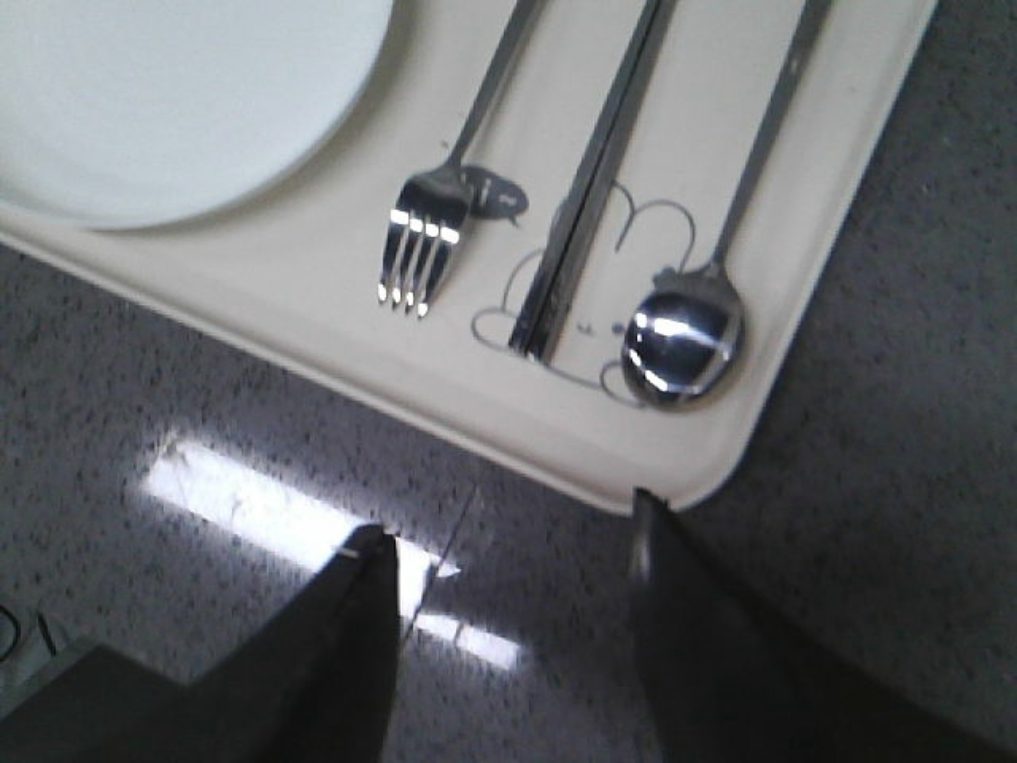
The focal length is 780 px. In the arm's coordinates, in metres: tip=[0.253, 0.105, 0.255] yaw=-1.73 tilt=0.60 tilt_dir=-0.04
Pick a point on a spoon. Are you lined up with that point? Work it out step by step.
Spoon: pixel (684, 340)
Spot straight below the gripper: (557, 562)
Offset right in the picture: about 0.043 m
Offset up in the picture: about 0.068 m
Picture right, in the arm's axes = (cos(yaw), sin(yaw)) = (cos(-1.73), sin(-1.73)) = (-0.159, -0.987)
Picture up, in the arm's axes = (-sin(yaw), cos(yaw)) = (0.987, -0.159)
Move = offset right * picture right + offset up * picture up = 0.043 * (-0.159, -0.987) + 0.068 * (0.987, -0.159) = (0.060, -0.053) m
New position = tip + move = (0.253, 0.105) + (0.060, -0.053) = (0.313, 0.052) m
Distance to move = sqrt(0.060^2 + (-0.053)^2) = 0.080 m
Lined up (within 0.02 m)? 0.080 >= 0.02, so no
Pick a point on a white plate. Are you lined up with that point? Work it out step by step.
White plate: pixel (150, 112)
Spot straight below the gripper: (557, 562)
Offset right in the picture: about -0.141 m
Offset up in the picture: about 0.162 m
Picture right, in the arm's axes = (cos(yaw), sin(yaw)) = (cos(-1.73), sin(-1.73)) = (-0.159, -0.987)
Picture up, in the arm's axes = (-sin(yaw), cos(yaw)) = (0.987, -0.159)
Move = offset right * picture right + offset up * picture up = -0.141 * (-0.159, -0.987) + 0.162 * (0.987, -0.159) = (0.182, 0.113) m
New position = tip + move = (0.253, 0.105) + (0.182, 0.113) = (0.435, 0.218) m
Distance to move = sqrt(0.182^2 + 0.113^2) = 0.214 m
Lined up (within 0.02 m)? 0.214 >= 0.02, so no
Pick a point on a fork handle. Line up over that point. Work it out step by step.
Fork handle: pixel (517, 27)
Spot straight below the gripper: (557, 562)
Offset right in the picture: about -0.008 m
Offset up in the picture: about 0.186 m
Picture right, in the arm's axes = (cos(yaw), sin(yaw)) = (cos(-1.73), sin(-1.73)) = (-0.159, -0.987)
Picture up, in the arm's axes = (-sin(yaw), cos(yaw)) = (0.987, -0.159)
Move = offset right * picture right + offset up * picture up = -0.008 * (-0.159, -0.987) + 0.186 * (0.987, -0.159) = (0.185, -0.022) m
New position = tip + move = (0.253, 0.105) + (0.185, -0.022) = (0.438, 0.083) m
Distance to move = sqrt(0.185^2 + (-0.022)^2) = 0.186 m
Lined up before the move (within 0.02 m)? 0.186 >= 0.02, so no
